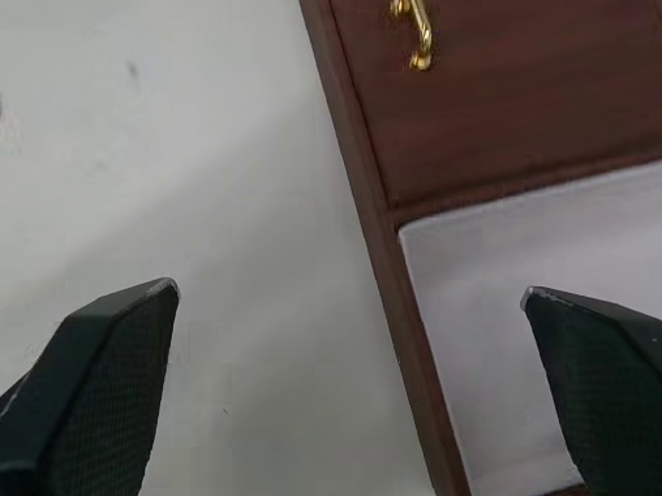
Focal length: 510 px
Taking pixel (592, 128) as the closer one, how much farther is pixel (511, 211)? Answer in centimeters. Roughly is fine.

2

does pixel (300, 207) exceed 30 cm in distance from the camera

no

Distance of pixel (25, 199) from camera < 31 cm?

yes

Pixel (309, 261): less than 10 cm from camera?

no

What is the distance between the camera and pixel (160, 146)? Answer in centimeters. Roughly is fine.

14

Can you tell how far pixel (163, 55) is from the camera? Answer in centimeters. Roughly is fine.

15

